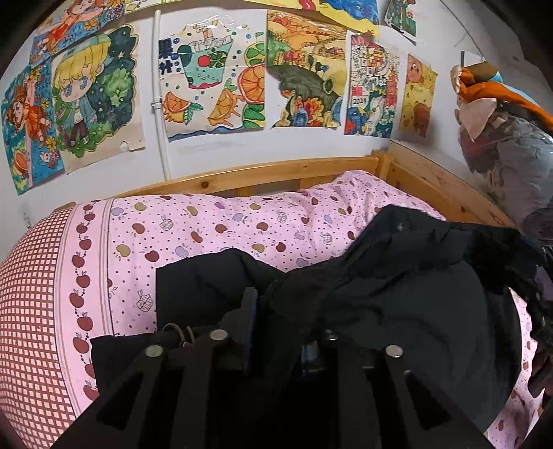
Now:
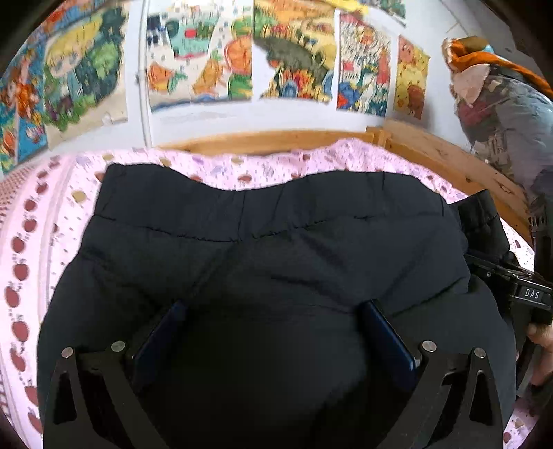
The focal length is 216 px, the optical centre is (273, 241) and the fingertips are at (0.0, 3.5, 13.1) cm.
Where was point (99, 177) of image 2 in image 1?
[136, 229]
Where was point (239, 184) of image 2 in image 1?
[258, 232]
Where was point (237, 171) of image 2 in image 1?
[255, 218]
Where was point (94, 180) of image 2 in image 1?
[133, 233]
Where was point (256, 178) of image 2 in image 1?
[272, 225]
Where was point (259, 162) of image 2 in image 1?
[274, 208]
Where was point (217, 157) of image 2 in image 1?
[236, 201]
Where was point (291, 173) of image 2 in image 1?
[301, 217]
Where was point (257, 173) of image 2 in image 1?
[272, 220]
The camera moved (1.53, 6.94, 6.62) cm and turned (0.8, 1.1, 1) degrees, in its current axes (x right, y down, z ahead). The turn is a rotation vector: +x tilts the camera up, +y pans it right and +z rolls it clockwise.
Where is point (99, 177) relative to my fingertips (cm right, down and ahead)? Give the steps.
Same point in image 1: (136, 229)
Lens distortion: too large to triangulate
Depth by eye ≈ 18.4 cm
Right of the camera ≈ -20.7 cm
Down from the camera ≈ -7.6 cm
Offset = (right, down, depth) - fingertips = (-20.7, -7.6, 18.4) - (0.0, 3.5, 13.1) = (-20.7, -11.1, 5.3) cm
Between the fingers? no
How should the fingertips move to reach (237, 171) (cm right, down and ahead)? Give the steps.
Same point in image 1: (255, 218)
Lens distortion: too large to triangulate
Depth by eye ≈ 29.6 cm
Right of the camera ≈ -5.2 cm
Down from the camera ≈ -10.1 cm
Offset = (right, down, depth) - fingertips = (-5.2, -10.1, 29.6) - (0.0, 3.5, 13.1) = (-5.2, -13.6, 16.5) cm
Between the fingers? no
